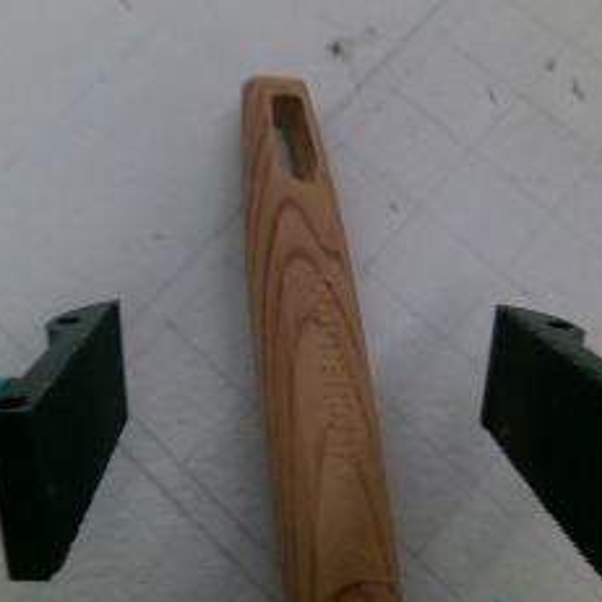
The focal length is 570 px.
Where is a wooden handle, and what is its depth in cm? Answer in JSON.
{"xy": [321, 379], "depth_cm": 10.3}
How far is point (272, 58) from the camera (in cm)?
14.0
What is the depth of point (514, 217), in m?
0.128
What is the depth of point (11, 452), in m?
0.065
